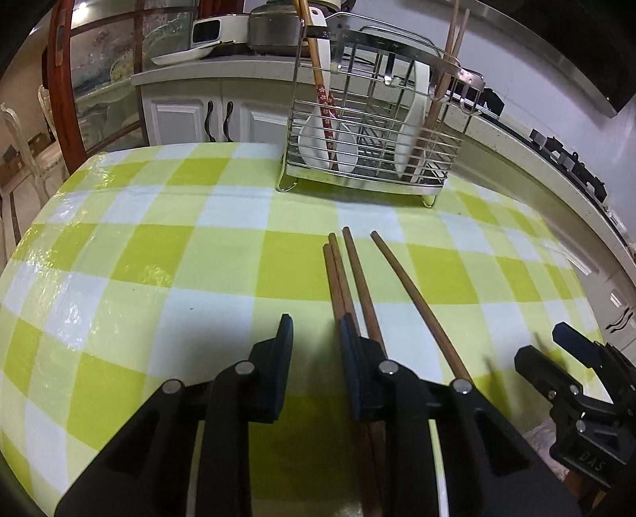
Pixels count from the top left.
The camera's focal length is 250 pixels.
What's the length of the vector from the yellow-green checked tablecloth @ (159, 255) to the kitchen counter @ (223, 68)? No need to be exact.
46cm
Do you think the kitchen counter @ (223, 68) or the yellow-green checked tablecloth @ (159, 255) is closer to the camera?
The yellow-green checked tablecloth, by the look of it.
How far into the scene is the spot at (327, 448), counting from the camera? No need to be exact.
About 9cm.
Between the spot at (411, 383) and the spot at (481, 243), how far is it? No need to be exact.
Roughly 21cm in a straight line.
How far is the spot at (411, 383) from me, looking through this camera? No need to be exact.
Close to 7cm.
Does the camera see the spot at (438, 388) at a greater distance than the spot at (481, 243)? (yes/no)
No
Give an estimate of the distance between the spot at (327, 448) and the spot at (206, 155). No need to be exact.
It comes to 29cm.
